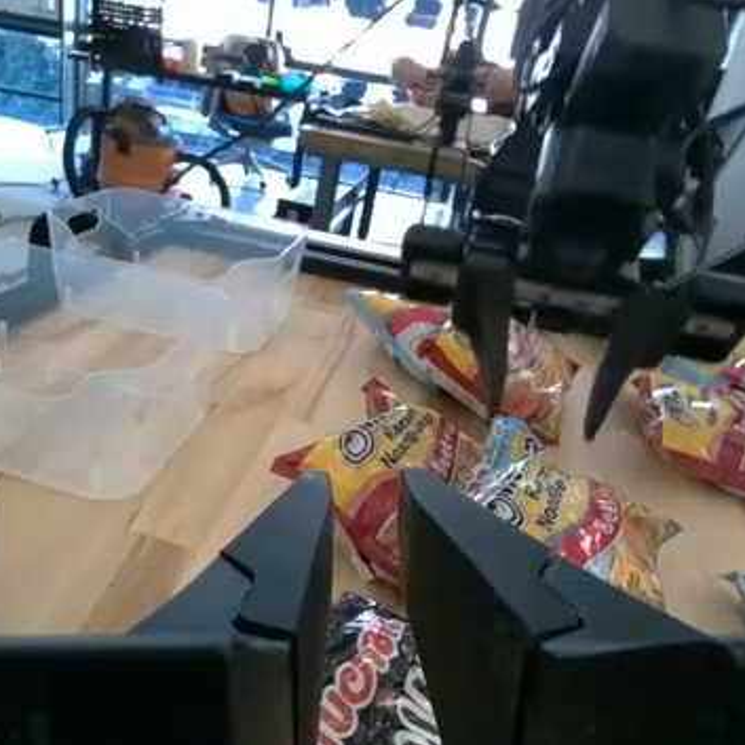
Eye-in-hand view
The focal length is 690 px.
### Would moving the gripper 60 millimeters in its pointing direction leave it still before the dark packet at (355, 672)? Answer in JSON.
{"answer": true}

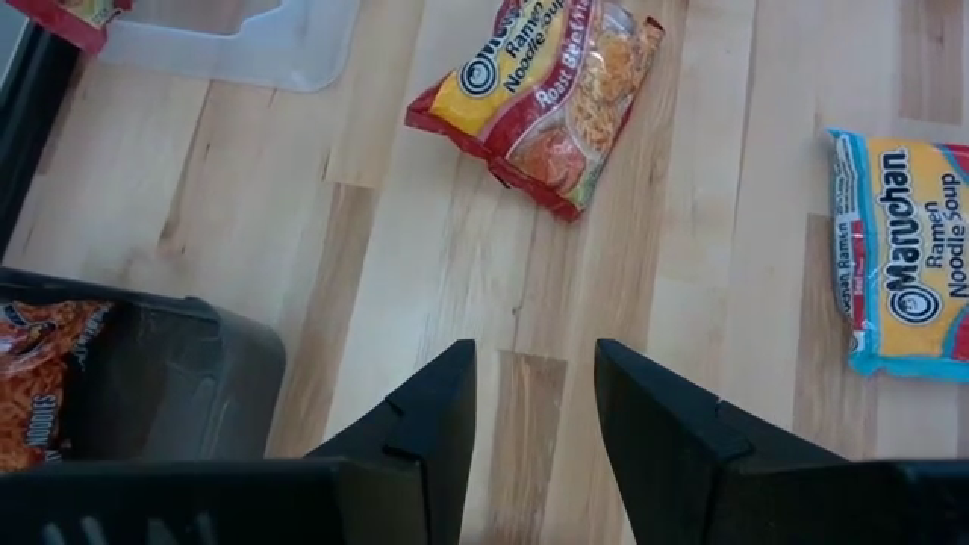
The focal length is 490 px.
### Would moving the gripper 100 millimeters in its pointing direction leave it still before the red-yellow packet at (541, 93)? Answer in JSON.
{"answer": true}

